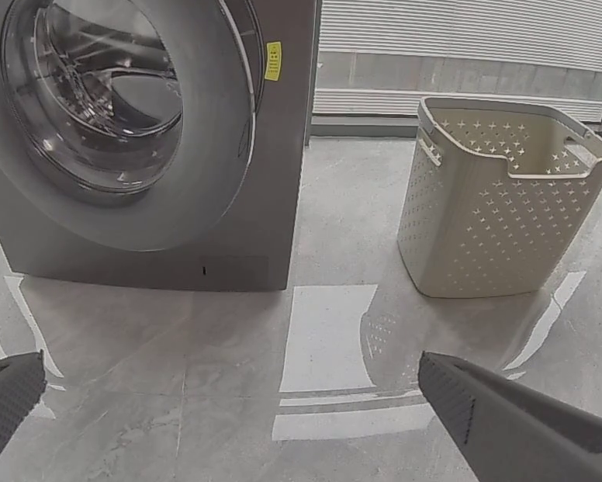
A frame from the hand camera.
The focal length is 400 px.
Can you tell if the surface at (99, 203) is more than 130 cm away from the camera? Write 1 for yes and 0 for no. 0
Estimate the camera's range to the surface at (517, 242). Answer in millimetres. Approximately 772 mm.
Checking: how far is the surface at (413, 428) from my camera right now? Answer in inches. It's about 25.5 in away.
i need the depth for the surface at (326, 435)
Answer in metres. Roughly 0.629 m from the viewpoint.
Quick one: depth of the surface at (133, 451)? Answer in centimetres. Around 55.8 cm.
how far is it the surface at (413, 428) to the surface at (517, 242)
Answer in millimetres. Approximately 397 mm.
